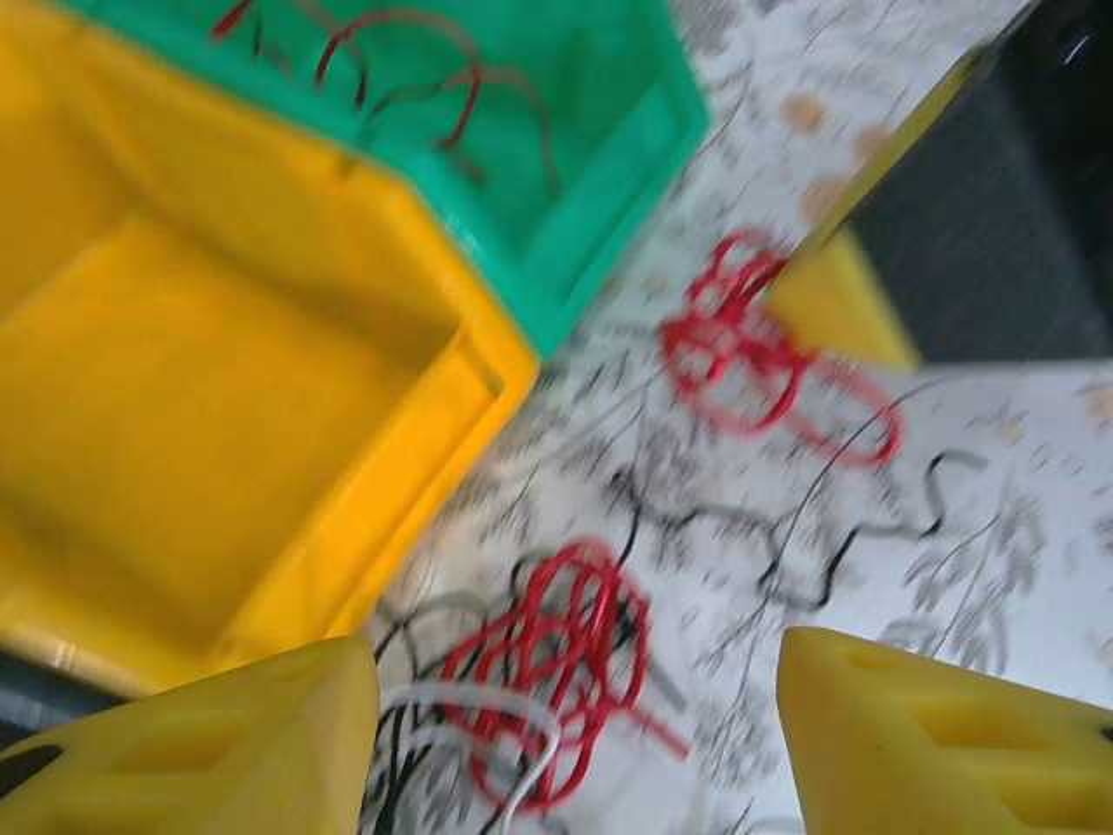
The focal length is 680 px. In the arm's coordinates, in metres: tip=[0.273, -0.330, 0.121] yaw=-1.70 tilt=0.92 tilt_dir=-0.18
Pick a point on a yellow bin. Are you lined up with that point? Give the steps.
Yellow bin: pixel (261, 364)
Where the gripper would land if it went straight down: (551, 712)
Gap right in the image ≈ -0.095 m
Gap up in the image ≈ 0.106 m
Image right, in the arm's axes = (cos(yaw), sin(yaw)) = (cos(-1.70), sin(-1.70)) = (-0.129, -0.992)
Image up, in the arm's axes = (-sin(yaw), cos(yaw)) = (0.992, -0.129)
Move = gap right × image right + gap up × image up = -0.095 × (-0.129, -0.992) + 0.106 × (0.992, -0.129) = (0.117, 0.081) m
Target = tip + move = (0.273, -0.330) + (0.117, 0.081) = (0.390, -0.249) m
Distance to move = √(0.117² + 0.081²) = 0.142 m
Lined up (within 0.02 m)? 0.142 ≥ 0.02, so no
